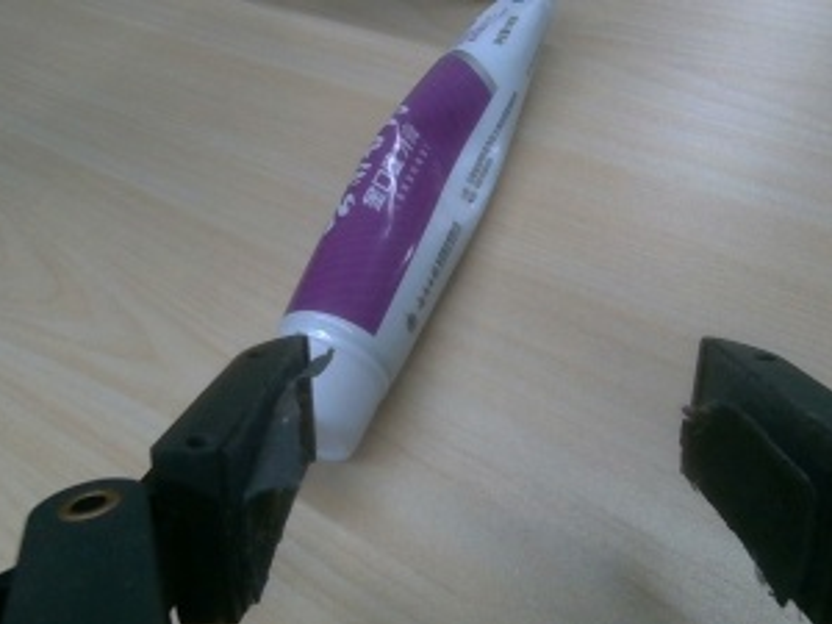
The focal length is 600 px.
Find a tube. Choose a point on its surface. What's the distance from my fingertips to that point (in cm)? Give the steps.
Where the fingertips would meet: at (492, 379), depth ≈ 11.2 cm
Tube: at (414, 198), depth ≈ 16.0 cm
Ahead = object depth - fingertip depth = 16.0 - 11.2 = 4.8 cm
Right of the fingertips ≈ -1.7 cm
Down from the fingertips ≈ -4.5 cm
Distance = sqrt(ahead^2 + right^2 + down^2) = sqrt(4.8^2 + (-1.7)^2 + (-4.5)^2) = 6.8 cm
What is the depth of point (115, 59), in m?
0.268
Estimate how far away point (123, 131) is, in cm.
23.5
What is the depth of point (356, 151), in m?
0.213
